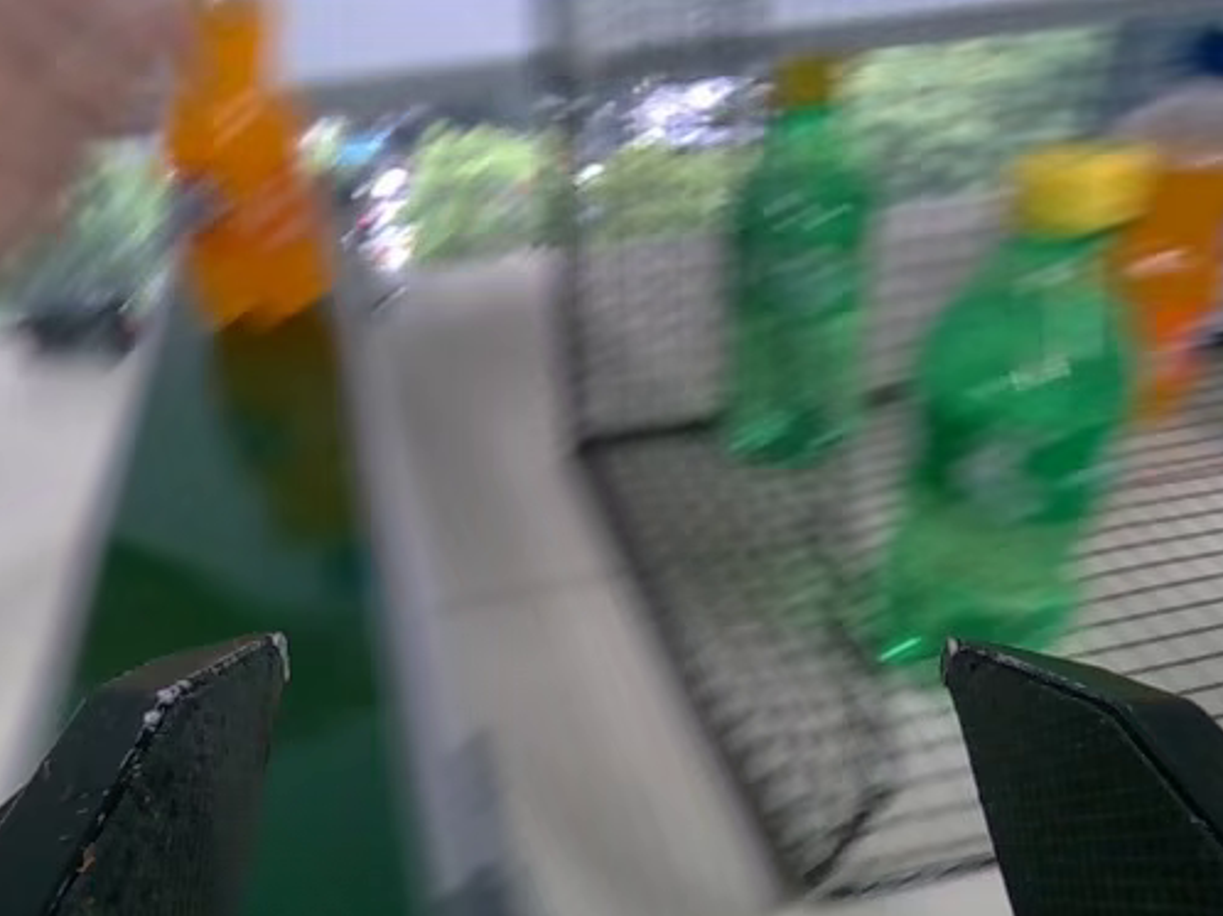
Q1. A sideways reach starts at the green bottle at (x=799, y=266) and ends at the orange bottle at (x=273, y=261). Which image direction is that, right or left?
A1. Left

Q2. If the wrist camera were aimed at the orange bottle at (x=273, y=261), which way should it pan to aim at the green bottle at (x=799, y=266), left or right?
A2. Right

